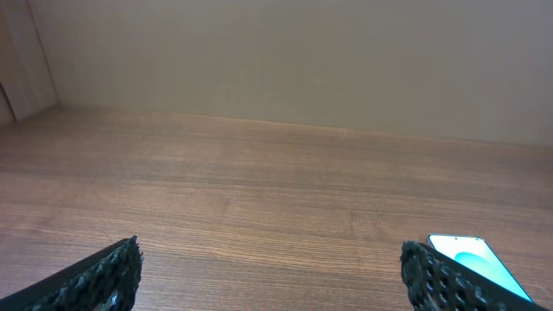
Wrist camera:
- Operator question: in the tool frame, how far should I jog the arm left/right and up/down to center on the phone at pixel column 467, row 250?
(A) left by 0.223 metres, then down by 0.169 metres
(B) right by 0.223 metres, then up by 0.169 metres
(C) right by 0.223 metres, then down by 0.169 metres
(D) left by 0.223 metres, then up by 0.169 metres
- (C) right by 0.223 metres, then down by 0.169 metres
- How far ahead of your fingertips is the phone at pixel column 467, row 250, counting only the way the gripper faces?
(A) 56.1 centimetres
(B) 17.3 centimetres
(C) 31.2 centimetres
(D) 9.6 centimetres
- (B) 17.3 centimetres
